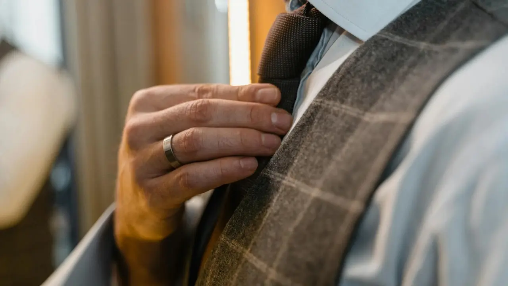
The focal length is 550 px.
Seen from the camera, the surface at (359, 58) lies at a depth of 10.8 in.
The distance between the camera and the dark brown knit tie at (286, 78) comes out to 13.3 in.
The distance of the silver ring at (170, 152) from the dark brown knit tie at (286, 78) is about 3.3 in.
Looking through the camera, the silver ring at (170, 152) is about 13.0 in away.
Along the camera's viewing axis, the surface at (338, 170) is 10.0 in out.
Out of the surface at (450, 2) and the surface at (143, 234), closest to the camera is the surface at (450, 2).
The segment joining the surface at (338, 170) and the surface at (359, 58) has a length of 2.4 in.
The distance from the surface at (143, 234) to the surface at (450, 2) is 9.9 in.
